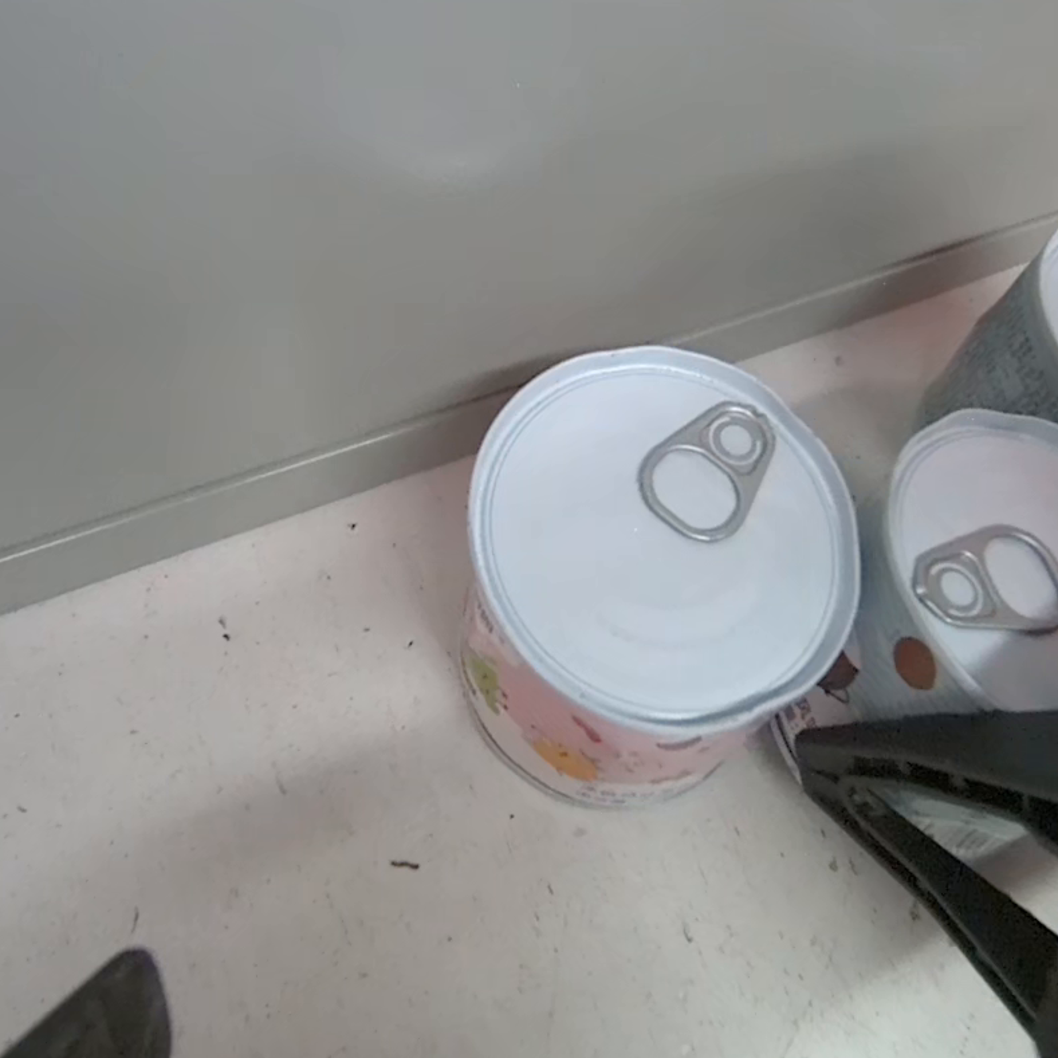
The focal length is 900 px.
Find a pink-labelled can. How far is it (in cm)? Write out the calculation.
Pixel: (661, 515)
Opposite edges: (473, 570), (857, 586)
Size in pixels = √((857 - 473)² + (586 - 570)²) = 384 px
True size ≈ 7.2 cm
Distance = focal length × true size / size in pixels = 900 × 7.2 / 384 = 16.9 cm
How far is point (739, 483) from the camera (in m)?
0.177
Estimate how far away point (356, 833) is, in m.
0.191
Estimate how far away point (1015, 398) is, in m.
0.224
